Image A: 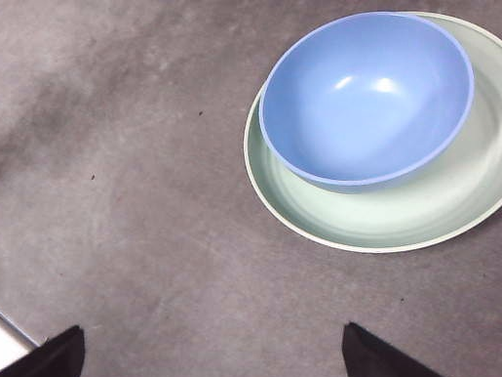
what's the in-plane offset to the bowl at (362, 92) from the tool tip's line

12.3cm to the right / 4.8cm up

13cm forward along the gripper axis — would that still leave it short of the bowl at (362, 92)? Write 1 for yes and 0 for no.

1

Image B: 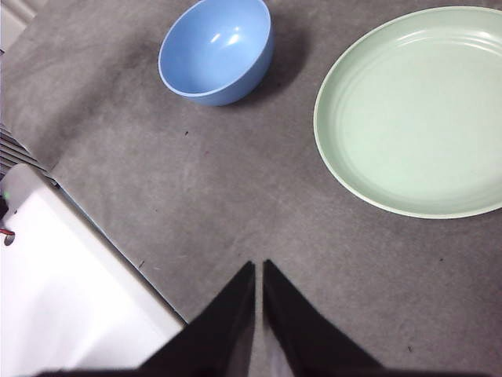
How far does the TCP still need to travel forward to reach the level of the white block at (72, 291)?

23.2cm

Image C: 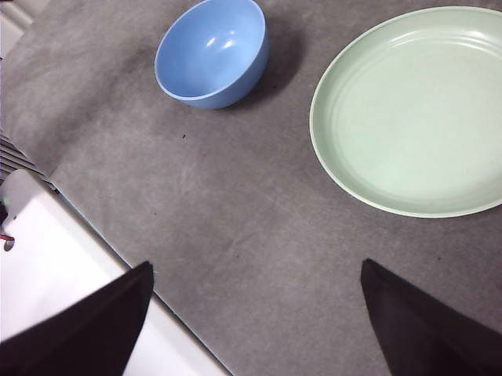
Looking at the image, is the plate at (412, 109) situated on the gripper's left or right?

right

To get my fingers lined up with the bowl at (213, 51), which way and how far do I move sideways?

5.6cm to the left

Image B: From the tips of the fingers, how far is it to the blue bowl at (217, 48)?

38.6cm

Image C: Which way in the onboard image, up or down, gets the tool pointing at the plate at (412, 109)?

up

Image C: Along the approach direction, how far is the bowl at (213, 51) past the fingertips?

37.7cm

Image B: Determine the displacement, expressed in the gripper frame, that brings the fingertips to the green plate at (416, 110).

14.7cm to the right / 2.0cm up / 22.8cm forward

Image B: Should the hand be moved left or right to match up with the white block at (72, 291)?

left

